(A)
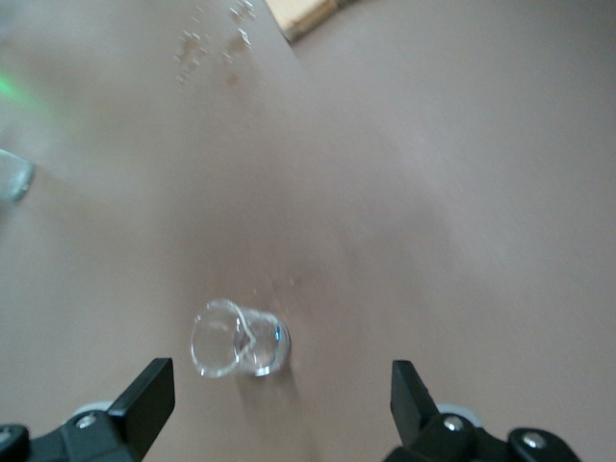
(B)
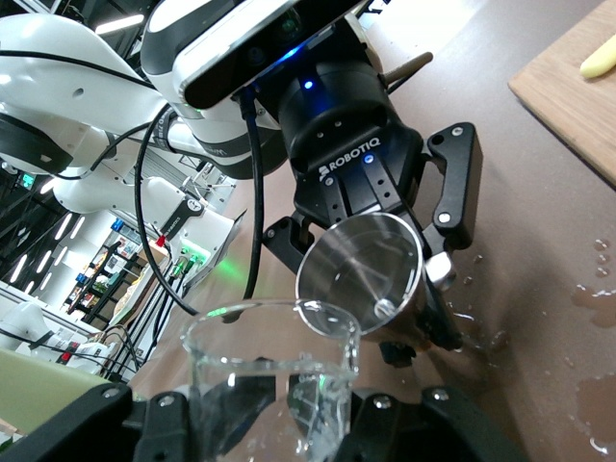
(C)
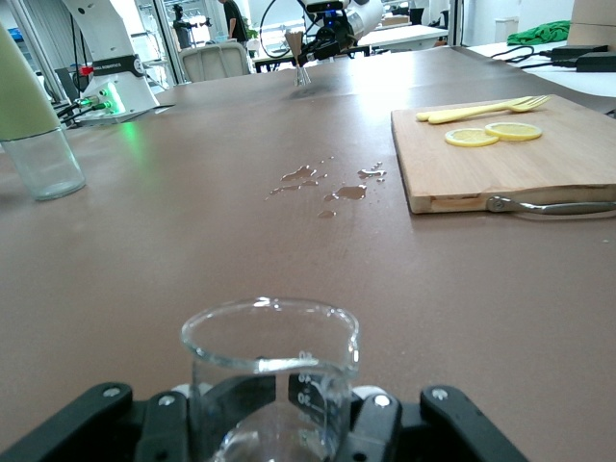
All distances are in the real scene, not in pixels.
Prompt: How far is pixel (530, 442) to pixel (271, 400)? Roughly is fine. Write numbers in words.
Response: Five inches.

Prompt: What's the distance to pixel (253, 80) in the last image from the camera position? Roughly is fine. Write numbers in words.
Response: Fifty-five inches.

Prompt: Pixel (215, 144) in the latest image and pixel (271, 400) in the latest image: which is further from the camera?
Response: Pixel (215, 144) in the latest image.

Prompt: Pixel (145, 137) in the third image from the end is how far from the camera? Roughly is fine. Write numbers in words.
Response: Eighteen inches.

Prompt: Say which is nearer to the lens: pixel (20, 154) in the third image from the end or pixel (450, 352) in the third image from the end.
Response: Pixel (450, 352) in the third image from the end.

